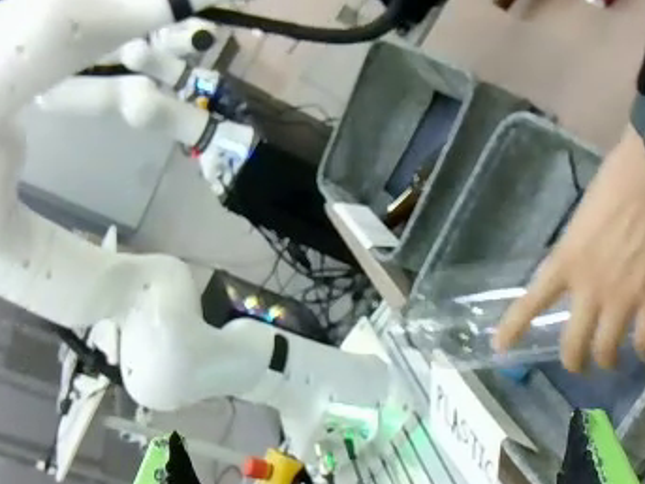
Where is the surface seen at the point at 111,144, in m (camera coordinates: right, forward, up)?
(-1.625, 5.093, 0.761)

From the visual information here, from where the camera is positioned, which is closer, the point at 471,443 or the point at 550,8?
the point at 471,443

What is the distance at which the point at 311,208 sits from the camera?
6.668ft

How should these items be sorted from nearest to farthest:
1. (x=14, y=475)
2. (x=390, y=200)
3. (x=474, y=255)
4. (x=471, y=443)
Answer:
1. (x=471, y=443)
2. (x=474, y=255)
3. (x=390, y=200)
4. (x=14, y=475)

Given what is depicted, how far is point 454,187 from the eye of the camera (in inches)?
26.69

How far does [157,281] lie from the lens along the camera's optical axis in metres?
0.867

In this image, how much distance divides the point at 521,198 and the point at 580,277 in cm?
24.5

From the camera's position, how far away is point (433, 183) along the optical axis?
0.676 metres

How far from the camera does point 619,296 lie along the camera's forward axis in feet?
1.249

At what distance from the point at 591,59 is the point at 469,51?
0.823 feet

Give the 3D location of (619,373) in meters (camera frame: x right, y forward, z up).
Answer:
(0.238, 0.508, -0.104)

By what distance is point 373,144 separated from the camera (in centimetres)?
94.7

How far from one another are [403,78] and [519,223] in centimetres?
35.5

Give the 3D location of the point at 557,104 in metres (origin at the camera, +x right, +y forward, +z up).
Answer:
(0.255, 0.709, 0.152)

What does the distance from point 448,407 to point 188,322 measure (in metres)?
0.407

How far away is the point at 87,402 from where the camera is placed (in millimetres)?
2205

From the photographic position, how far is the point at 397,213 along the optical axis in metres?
0.851

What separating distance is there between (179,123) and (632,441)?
1.707 metres

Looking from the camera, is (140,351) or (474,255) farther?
(140,351)

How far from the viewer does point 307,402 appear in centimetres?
96.4

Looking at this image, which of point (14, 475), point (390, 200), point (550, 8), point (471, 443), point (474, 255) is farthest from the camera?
point (14, 475)

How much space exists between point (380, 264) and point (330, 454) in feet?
1.135
